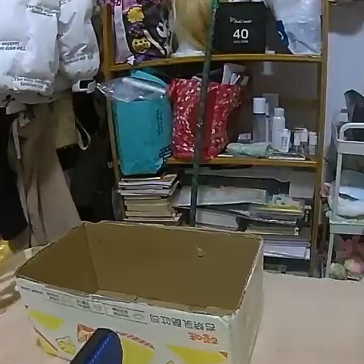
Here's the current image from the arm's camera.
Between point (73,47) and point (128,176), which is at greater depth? Point (128,176)
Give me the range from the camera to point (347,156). 102.5 cm
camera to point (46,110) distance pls 111.1 cm
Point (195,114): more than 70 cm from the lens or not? Yep
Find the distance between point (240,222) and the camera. 115.4 cm
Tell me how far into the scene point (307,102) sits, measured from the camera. 115.1 cm
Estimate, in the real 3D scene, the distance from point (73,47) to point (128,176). 47.1 cm
